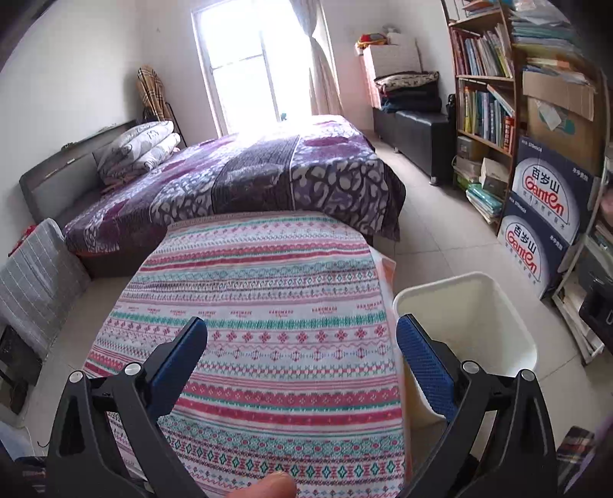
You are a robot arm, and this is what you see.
What's the z-distance of pixel (276, 52) from the camera?
(A) 185 cm (B) 131 cm
A
What is the depth value of pixel (371, 269)?
(A) 41 cm (B) 83 cm (C) 20 cm
A
Distance from camera: which is greater, pixel (196, 128) or pixel (110, 353)?
(A) pixel (110, 353) (B) pixel (196, 128)
B
pixel (340, 302) or pixel (264, 108) nearer to camera
(A) pixel (340, 302) (B) pixel (264, 108)
A
Distance between pixel (264, 108) and pixel (276, 52) please
(A) 36 cm (B) 70 cm
B
Not the pixel distance, the real one: how far is pixel (110, 353) from pixel (371, 269)?
(A) 37 cm (B) 54 cm
B
quick q: pixel (308, 133) under 40 cm from the cam?
(A) No (B) Yes
A
